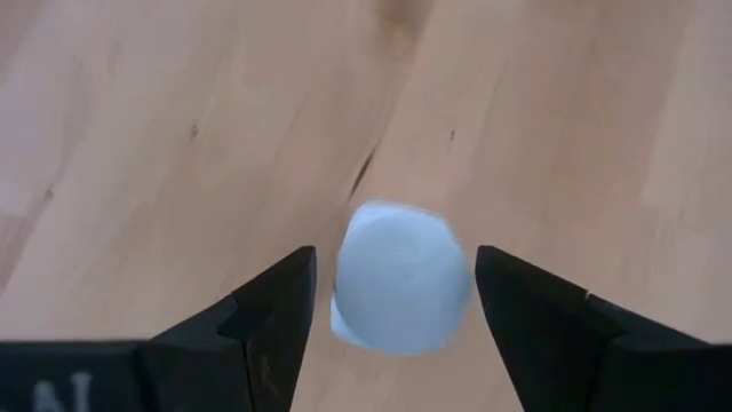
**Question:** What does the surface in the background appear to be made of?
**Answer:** Light-coloured wood.

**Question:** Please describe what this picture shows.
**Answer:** A pale, rounded object with a few corner-like edges sits on a light wooden surface between the two black fingers of a gripper.

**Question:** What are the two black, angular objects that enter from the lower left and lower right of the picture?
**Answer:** The fingers of a gripper.

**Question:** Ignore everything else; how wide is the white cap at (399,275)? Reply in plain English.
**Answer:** It measures about 1.6 inches.

